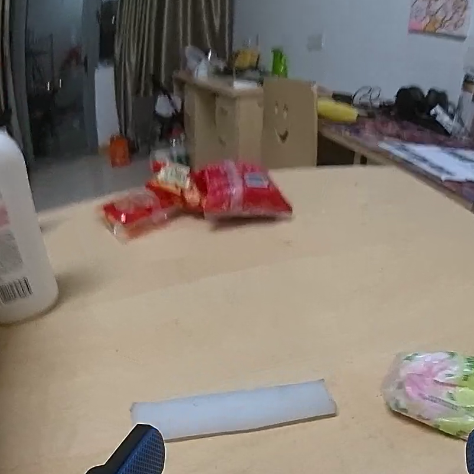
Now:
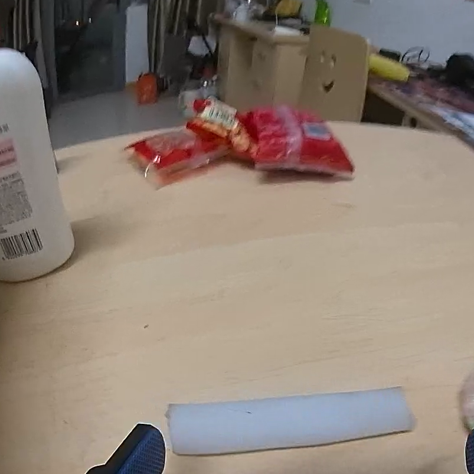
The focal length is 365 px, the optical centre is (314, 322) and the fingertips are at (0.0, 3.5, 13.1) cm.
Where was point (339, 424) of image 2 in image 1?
[272, 411]
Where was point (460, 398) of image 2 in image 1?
[383, 386]
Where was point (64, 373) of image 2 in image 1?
[53, 389]
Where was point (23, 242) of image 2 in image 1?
[16, 288]
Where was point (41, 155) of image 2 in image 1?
[27, 218]
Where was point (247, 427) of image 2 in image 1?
[195, 417]
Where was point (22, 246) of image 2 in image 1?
[15, 292]
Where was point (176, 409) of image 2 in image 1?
[138, 406]
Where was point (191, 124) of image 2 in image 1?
[150, 185]
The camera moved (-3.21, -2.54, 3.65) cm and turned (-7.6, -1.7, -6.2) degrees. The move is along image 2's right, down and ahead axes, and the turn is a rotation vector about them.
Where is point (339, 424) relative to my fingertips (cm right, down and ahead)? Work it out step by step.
Same point in image 1: (272, 411)
Lens distortion: small
Without the rotation = (272, 411) rotated by (7.6, 1.7, 6.2) degrees = (277, 357)
Shift in y = 357 - 424 = -67 px
Pixels from centre = 357 - 322 = 35 px
Depth = (focal length * move down - pixels from centre * move ahead) / shift = (365 * (-2.54) - 35 * 3.65) / (-67) = (-927.1 - 127.75) / (-67) = -1054.85 / (-67) = 15.7 cm
Right of the camera = (x - centre x) * depth / focal length = (339 - 314) * 15.7 / 365 = 1.1 cm
Down from the camera = (y - centre y) * depth / focal length = (424 - 322) * 15.7 / 365 = 4.4 cm
Offset = (right, down, depth) - fingertips = (1.1, 4.4, 15.7) - (0.0, 3.5, 13.1) = (1.1, 0.9, 2.6) cm
If I closed now, would that point be between the fingertips? no
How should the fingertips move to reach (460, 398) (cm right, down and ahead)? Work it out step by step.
Same point in image 1: (383, 386)
Lens distortion: too large to triangulate
Depth: about 18.3 cm
Right of the camera: about 7.9 cm
Down from the camera: about 4.1 cm
Offset = (right, down, depth) - fingertips = (7.9, 4.1, 18.3) - (0.0, 3.5, 13.1) = (7.9, 0.6, 5.2) cm
If I closed now, would that point be between the fingertips? no
